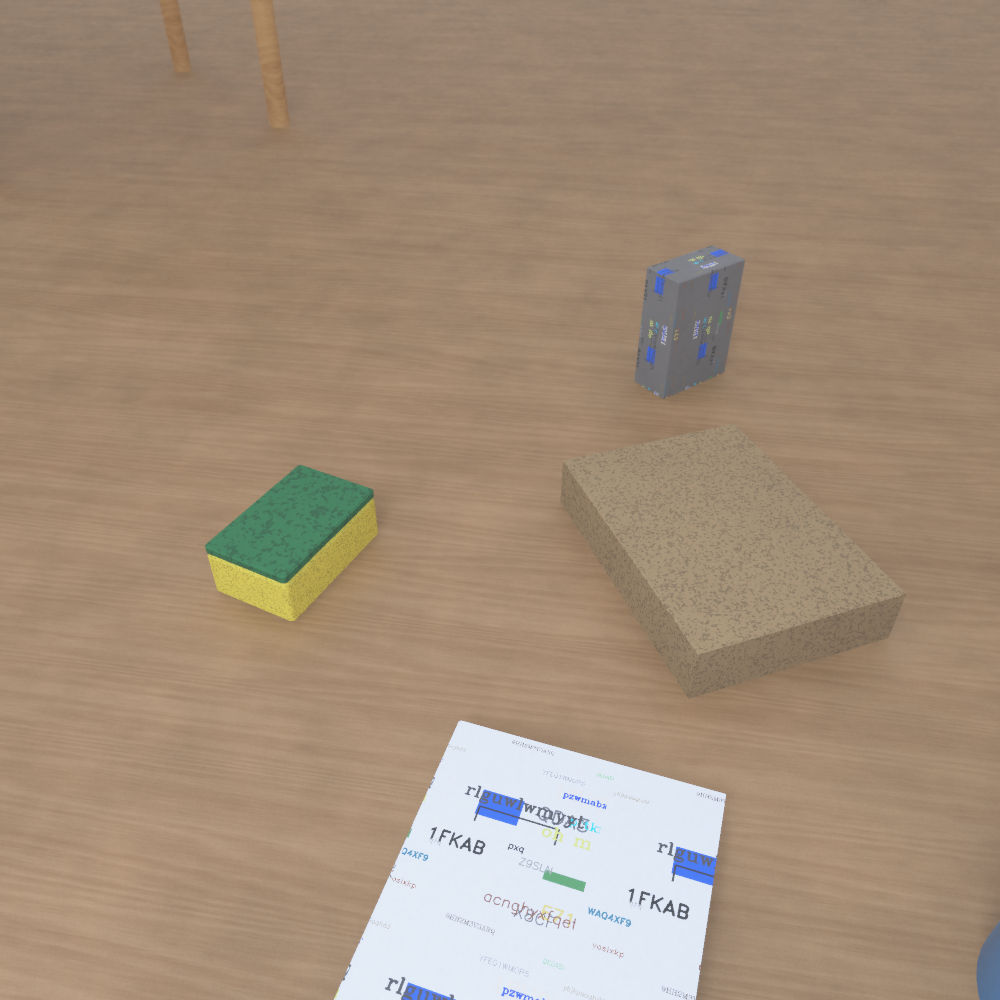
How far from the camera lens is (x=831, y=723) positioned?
0.432 metres

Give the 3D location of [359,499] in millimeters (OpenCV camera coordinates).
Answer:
(-82, 0, 512)

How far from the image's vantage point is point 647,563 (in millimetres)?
470

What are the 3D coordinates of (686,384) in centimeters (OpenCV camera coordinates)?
(14.3, -8.8, 67.0)

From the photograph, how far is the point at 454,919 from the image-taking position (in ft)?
1.098

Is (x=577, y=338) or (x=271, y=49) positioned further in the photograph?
(x=271, y=49)

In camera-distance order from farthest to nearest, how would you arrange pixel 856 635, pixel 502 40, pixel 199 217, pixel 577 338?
pixel 502 40, pixel 199 217, pixel 577 338, pixel 856 635

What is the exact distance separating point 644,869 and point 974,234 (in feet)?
2.719

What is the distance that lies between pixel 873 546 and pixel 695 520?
12.3 cm

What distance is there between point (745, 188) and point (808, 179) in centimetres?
8.7

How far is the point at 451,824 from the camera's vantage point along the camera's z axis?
1.199ft

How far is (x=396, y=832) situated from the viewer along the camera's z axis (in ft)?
1.267

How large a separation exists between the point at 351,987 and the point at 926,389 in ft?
1.921

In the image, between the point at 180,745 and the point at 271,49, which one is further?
the point at 271,49

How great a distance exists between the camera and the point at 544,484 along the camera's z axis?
0.581 meters

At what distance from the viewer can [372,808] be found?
395mm

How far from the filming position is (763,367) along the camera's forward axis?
700 mm

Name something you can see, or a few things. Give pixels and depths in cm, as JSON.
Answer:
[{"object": "box", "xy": [687, 320], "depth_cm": 63.0}]
